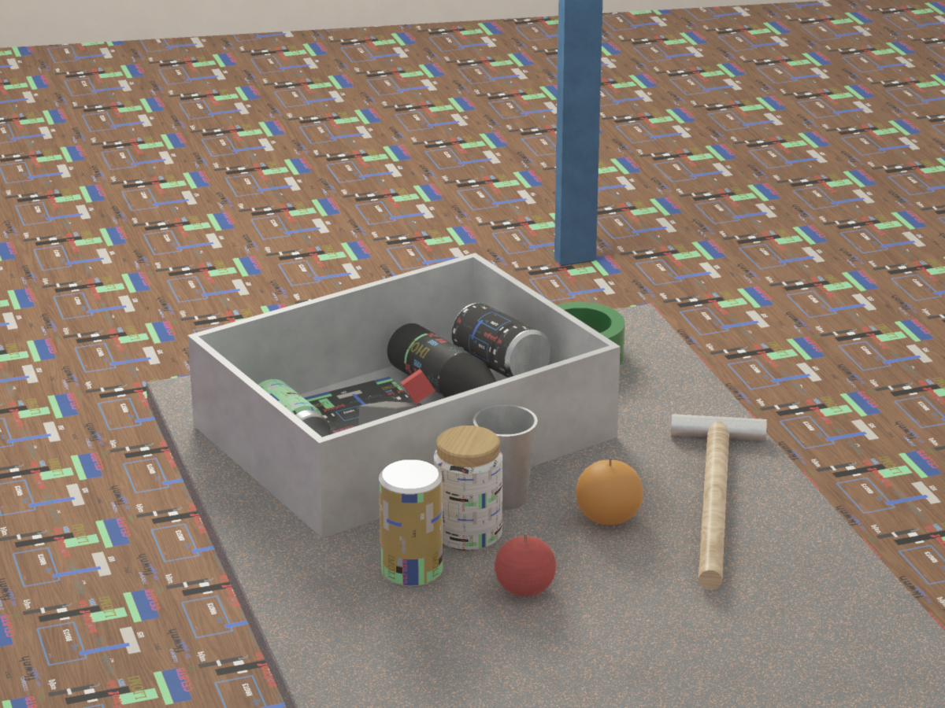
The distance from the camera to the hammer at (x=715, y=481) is 2.73 m.
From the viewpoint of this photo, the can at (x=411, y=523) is 2.54 m away.
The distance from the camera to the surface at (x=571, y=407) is 2.80 m.
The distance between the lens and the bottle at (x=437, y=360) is 2.90 m.
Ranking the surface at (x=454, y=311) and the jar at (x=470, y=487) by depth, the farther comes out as the surface at (x=454, y=311).
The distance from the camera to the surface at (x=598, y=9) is 4.63 m.
